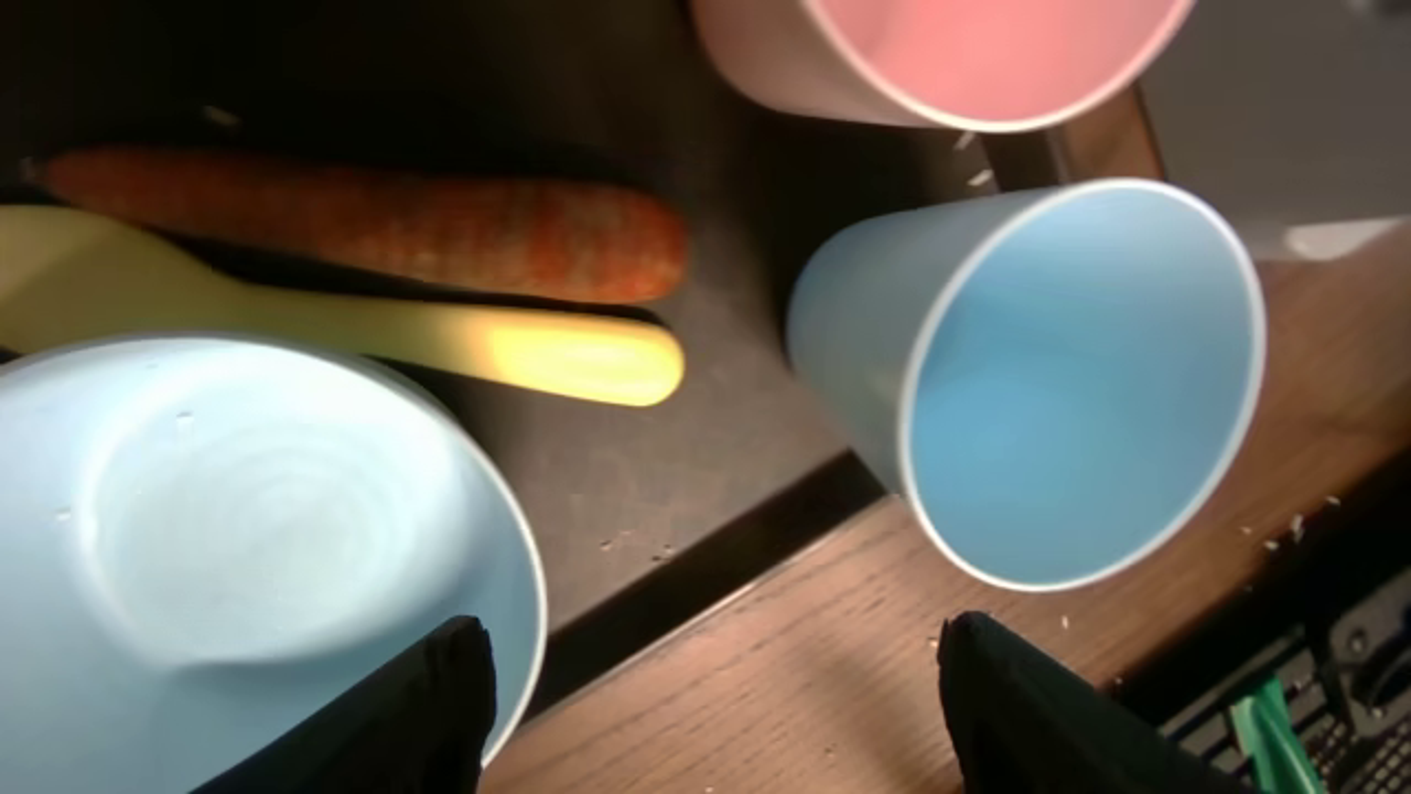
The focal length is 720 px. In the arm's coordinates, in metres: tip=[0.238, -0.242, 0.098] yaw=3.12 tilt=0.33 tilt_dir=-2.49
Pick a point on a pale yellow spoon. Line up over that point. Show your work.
Pale yellow spoon: pixel (95, 279)
Spot straight below the gripper: (605, 431)
Error right in the picture: about -0.107 m
Error up in the picture: about 0.044 m
Picture right, in the arm's axes = (cos(yaw), sin(yaw)) = (cos(3.12), sin(3.12)) = (-1.000, 0.022)
Picture up, in the arm's axes = (-sin(yaw), cos(yaw)) = (-0.022, -1.000)
Move = error right * picture right + error up * picture up = -0.107 * (-1.000, 0.022) + 0.044 * (-0.022, -1.000) = (0.106, -0.046) m
Target = tip + move = (0.238, -0.242) + (0.106, -0.046) = (0.344, -0.288) m
Length of the move = sqrt(0.106^2 + (-0.046)^2) = 0.116 m
Lined up to begin with (within 0.02 m)? 0.116 >= 0.02, so no
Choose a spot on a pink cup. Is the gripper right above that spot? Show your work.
Pink cup: pixel (1030, 73)
Spot straight below the gripper: (605, 431)
Error right in the picture: about 0.061 m
Error up in the picture: about 0.080 m
Picture right, in the arm's axes = (cos(yaw), sin(yaw)) = (cos(3.12), sin(3.12)) = (-1.000, 0.022)
Picture up, in the arm's axes = (-sin(yaw), cos(yaw)) = (-0.022, -1.000)
Move = error right * picture right + error up * picture up = 0.061 * (-1.000, 0.022) + 0.080 * (-0.022, -1.000) = (-0.063, -0.079) m
Target = tip + move = (0.238, -0.242) + (-0.063, -0.079) = (0.175, -0.321) m
Length of the move = sqrt((-0.063)^2 + (-0.079)^2) = 0.101 m
Lined up (within 0.02 m)? 0.101 >= 0.02, so no
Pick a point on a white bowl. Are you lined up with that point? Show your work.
White bowl: pixel (261, 517)
Spot straight below the gripper: (605, 431)
Error right in the picture: about -0.086 m
Error up in the picture: about -0.016 m
Picture right, in the arm's axes = (cos(yaw), sin(yaw)) = (cos(3.12), sin(3.12)) = (-1.000, 0.022)
Picture up, in the arm's axes = (-sin(yaw), cos(yaw)) = (-0.022, -1.000)
Move = error right * picture right + error up * picture up = -0.086 * (-1.000, 0.022) + (-0.016) * (-0.022, -1.000) = (0.086, 0.014) m
Target = tip + move = (0.238, -0.242) + (0.086, 0.014) = (0.324, -0.228) m
Length of the move = sqrt(0.086^2 + 0.014^2) = 0.087 m
Lined up (within 0.02 m)? 0.087 >= 0.02, so no
